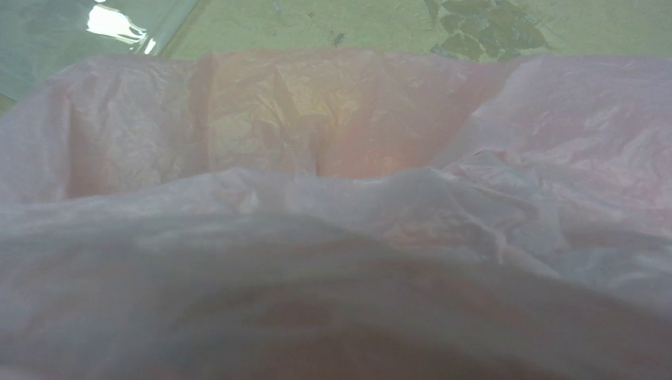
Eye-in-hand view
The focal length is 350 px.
the spot at (170, 54) depth value (meters): 0.239
the spot at (212, 43) z-depth (meters): 0.243
the spot at (25, 68) distance from lens (meters): 0.229
range the spot at (212, 43) to the spot at (25, 68) (meters): 0.124
the spot at (462, 28) distance from viewpoint (meters): 0.260
